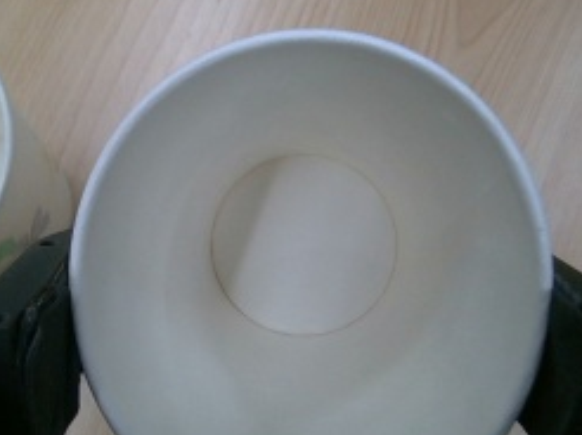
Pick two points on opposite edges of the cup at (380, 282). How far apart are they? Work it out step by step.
Actual span ≈ 7.4 cm
Edge pixels: (72, 282), (550, 282)
Apparent span = 550 − 72 = 478 px
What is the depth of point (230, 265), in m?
0.143
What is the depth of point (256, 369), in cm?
11.7
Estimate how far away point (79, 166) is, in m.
0.195
